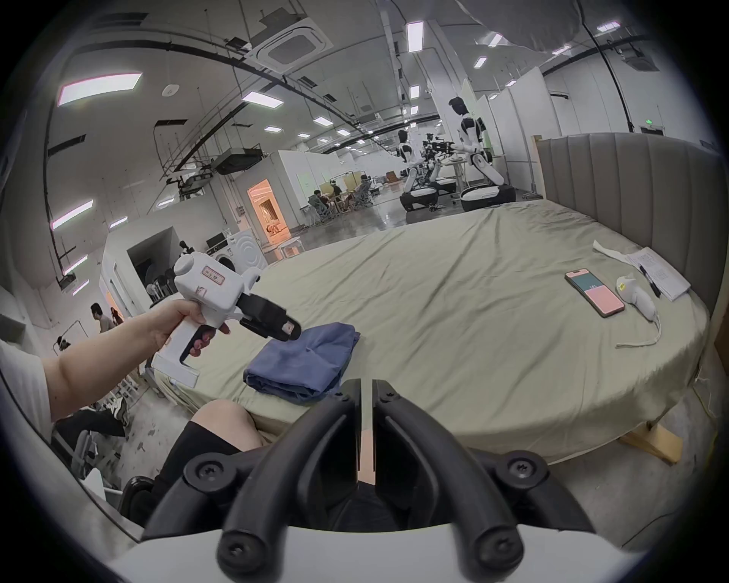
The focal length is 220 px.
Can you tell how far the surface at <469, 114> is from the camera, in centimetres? 181.3 centimetres
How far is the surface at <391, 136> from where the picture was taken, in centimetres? 697.3 centimetres
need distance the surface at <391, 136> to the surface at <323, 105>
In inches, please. 118.7 inches
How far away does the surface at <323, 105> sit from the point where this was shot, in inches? 198.9 inches
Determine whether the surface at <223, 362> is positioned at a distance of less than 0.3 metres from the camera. no
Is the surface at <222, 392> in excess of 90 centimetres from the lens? no
